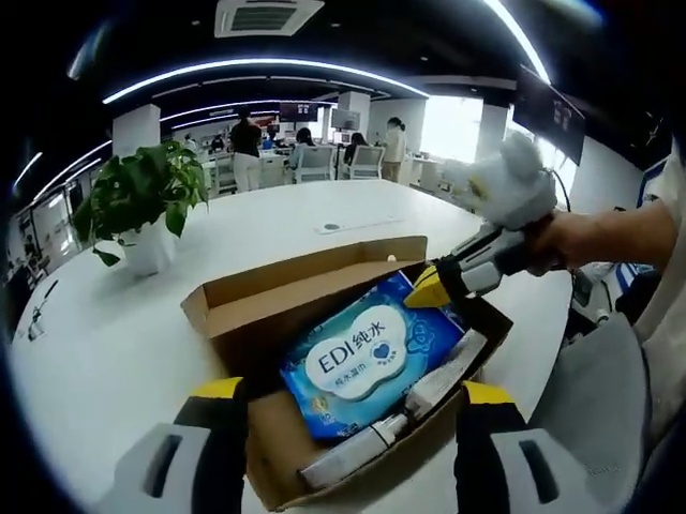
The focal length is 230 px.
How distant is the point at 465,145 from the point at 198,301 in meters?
5.214

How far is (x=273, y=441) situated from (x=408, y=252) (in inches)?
12.27

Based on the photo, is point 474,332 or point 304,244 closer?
point 474,332

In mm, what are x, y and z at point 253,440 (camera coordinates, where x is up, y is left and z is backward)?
(-162, 101, -168)

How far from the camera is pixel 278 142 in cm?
427.4

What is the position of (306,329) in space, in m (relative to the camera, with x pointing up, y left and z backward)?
(-0.052, 0.051, -0.232)

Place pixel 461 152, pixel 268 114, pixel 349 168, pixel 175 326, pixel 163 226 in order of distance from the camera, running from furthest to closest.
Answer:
1. pixel 268 114
2. pixel 461 152
3. pixel 349 168
4. pixel 163 226
5. pixel 175 326

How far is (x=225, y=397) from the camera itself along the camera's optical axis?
71 millimetres

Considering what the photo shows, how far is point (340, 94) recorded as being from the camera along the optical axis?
454.3 cm

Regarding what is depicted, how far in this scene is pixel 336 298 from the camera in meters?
0.239

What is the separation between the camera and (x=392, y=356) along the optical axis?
0.194 meters

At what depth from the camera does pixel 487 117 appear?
3110 mm

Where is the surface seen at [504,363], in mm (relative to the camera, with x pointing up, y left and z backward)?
(-125, -224, -267)

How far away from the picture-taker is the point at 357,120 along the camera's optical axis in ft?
10.287

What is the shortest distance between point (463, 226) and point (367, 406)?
731 mm

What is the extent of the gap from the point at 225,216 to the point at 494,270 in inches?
29.84

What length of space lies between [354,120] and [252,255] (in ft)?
12.252

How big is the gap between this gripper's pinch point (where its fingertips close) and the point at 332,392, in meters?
0.084

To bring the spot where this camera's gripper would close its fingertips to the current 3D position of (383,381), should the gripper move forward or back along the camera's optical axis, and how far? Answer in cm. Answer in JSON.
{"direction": "forward", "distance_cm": 6.2}

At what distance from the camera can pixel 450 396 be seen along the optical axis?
174 mm

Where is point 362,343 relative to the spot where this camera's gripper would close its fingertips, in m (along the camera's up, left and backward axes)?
(-0.009, -0.011, -0.082)

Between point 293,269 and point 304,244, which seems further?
point 304,244

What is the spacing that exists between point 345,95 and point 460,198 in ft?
14.592

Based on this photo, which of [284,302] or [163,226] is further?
[163,226]

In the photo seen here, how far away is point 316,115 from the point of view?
2.624 m

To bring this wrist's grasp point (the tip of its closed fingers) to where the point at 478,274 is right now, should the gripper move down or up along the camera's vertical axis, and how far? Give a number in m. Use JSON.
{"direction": "up", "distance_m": 0.055}

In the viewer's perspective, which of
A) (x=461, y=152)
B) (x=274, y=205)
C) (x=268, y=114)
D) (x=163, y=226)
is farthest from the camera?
(x=268, y=114)
